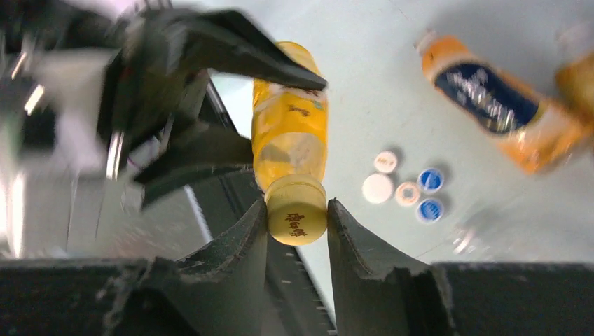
**Question:** Is the orange-yellow bottle seen at (533,127) positioned to the left or right of the gripper in this frame? Return JSON.
**Answer:** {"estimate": "right"}

**Question:** Is the dark-blue label seen at (503,111) positioned to the left or right of the gripper in this frame? Return JSON.
**Answer:** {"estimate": "right"}

**Question:** Is the blue cap seen at (429,181) positioned to the left or right of the gripper in this frame? Return JSON.
**Answer:** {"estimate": "right"}

**Question:** What is the depth gap between the gripper fingertips and the yellow bottle seen at (289,124), along the approach direction only, in millimeters? Return JSON.
**Answer:** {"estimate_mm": 47}

**Question:** Would the blue cap seen at (429,181) remain out ahead of the end effector after it moves 200 mm forward? Return JSON.
**Answer:** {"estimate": false}

**Question:** Report fingertip-to-yellow cap seen at (295,192) range. (in millimeters) Return JSON.
**Answer:** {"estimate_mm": 16}

